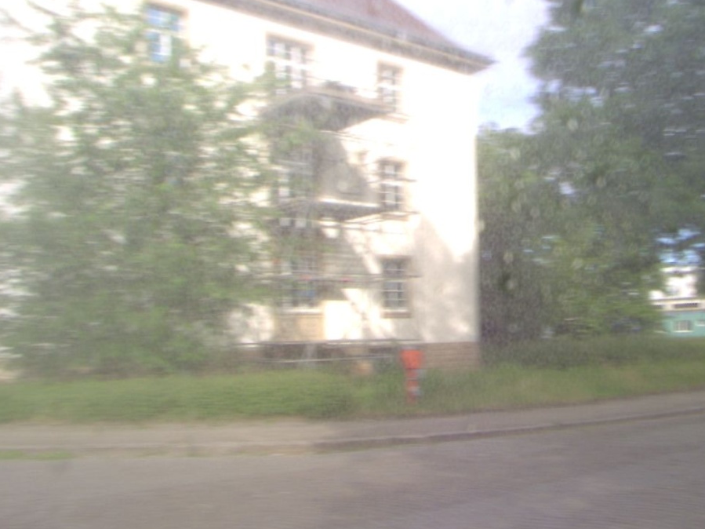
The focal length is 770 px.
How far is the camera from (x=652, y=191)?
1861 cm

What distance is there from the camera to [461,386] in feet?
49.6

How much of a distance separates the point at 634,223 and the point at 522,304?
69.2 ft

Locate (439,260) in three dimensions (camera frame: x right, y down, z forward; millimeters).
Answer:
(3464, -144, 30216)

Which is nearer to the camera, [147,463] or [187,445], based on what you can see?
[147,463]

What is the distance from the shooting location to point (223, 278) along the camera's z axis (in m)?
17.9

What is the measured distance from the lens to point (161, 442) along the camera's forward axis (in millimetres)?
11693

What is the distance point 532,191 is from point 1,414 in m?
15.2

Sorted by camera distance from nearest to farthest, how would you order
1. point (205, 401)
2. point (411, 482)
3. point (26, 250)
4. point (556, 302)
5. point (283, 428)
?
point (411, 482)
point (283, 428)
point (205, 401)
point (26, 250)
point (556, 302)

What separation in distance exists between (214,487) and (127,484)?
1.16 meters

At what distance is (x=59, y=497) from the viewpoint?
7808 mm

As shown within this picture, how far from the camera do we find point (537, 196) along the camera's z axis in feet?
76.2

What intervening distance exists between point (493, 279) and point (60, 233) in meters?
26.1

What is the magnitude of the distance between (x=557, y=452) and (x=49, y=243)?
11597mm

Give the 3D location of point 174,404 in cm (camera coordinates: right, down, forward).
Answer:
(-309, 238, 1380)

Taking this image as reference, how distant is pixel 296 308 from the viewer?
87.3ft

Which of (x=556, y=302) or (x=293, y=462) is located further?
(x=556, y=302)

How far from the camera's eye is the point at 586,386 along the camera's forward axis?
51.8ft

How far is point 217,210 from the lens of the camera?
55.2 feet

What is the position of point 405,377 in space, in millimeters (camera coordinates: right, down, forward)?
(1093, 2205, 15530)

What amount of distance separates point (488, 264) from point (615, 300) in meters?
21.9

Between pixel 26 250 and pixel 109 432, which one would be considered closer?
pixel 109 432

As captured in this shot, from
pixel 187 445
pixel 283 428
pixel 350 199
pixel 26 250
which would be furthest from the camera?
pixel 350 199
